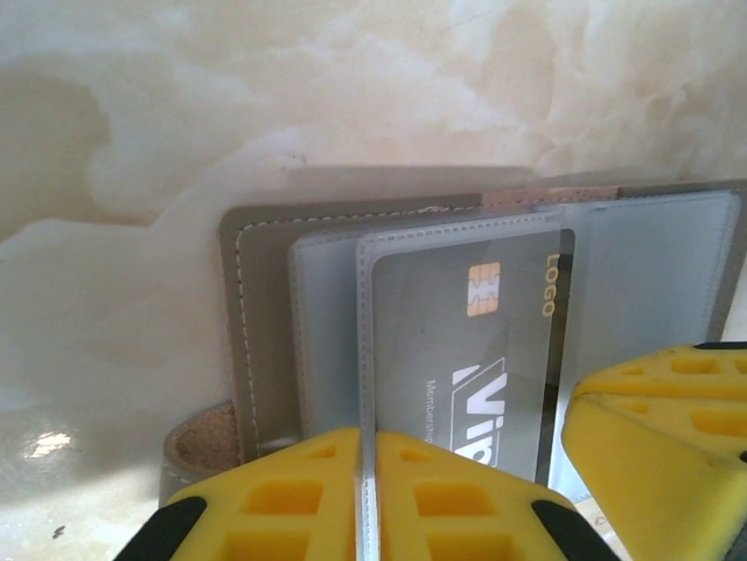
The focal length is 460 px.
the dark grey credit card @ (468, 314) horizontal side vs hand = right
gripper advance to level with the dark grey credit card @ (468, 314) (centimeters) = 2
Image-frame vertical shift to point the jaws at the dark grey credit card @ (468, 314) = up
